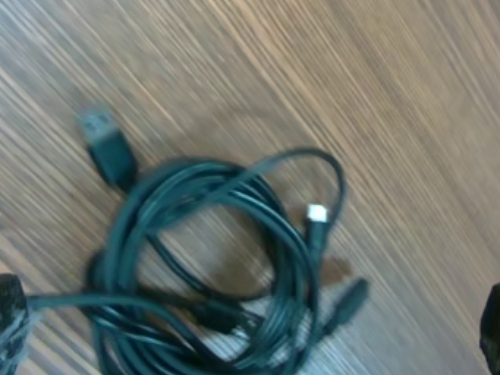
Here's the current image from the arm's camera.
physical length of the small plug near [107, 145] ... 33 mm
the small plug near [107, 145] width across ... 15 mm
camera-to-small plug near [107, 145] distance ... 182 mm
